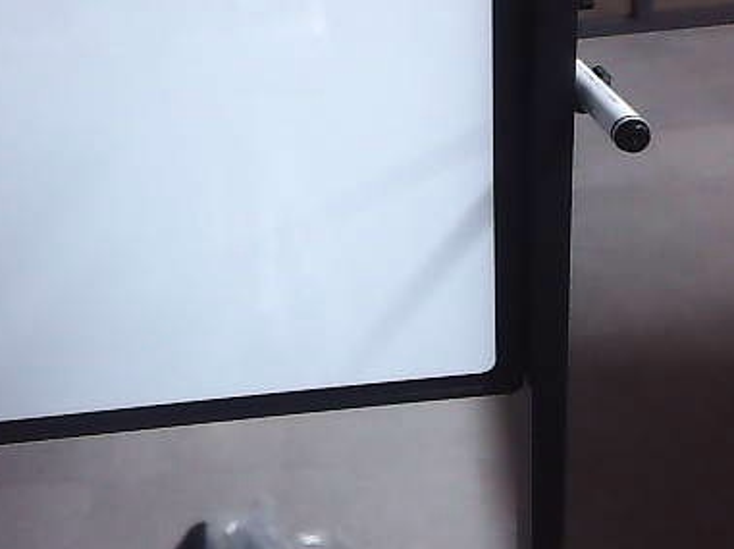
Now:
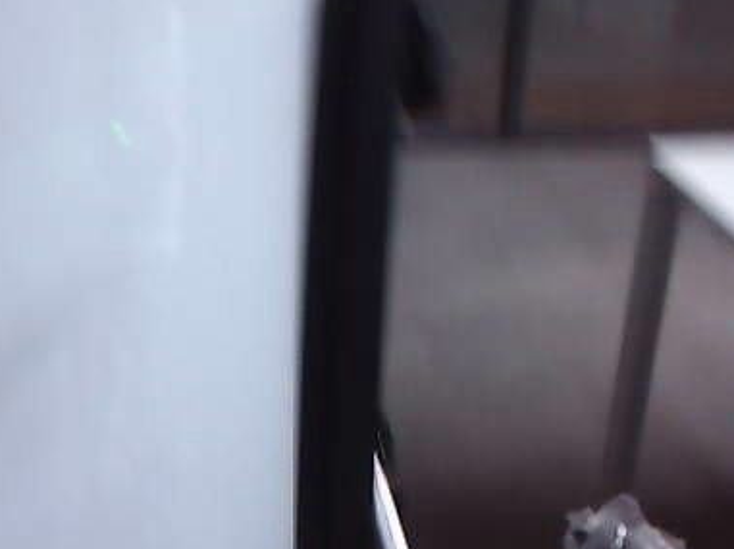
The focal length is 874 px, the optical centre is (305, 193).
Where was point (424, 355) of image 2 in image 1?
hidden
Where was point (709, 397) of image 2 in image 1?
out of view
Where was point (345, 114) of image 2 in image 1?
out of view
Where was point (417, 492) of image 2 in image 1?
hidden
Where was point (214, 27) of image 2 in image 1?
out of view
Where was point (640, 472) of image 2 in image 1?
out of view
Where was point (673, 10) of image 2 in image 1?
out of view
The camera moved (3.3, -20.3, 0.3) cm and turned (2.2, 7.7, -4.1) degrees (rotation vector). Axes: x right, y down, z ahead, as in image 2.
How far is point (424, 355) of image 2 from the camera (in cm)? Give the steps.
Match in image 1: hidden, so can't triangulate
Estimated depth ≈ 213.2 cm
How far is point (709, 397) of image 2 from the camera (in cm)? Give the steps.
Match in image 1: out of view, so can't triangulate
Estimated depth ≈ 201.3 cm
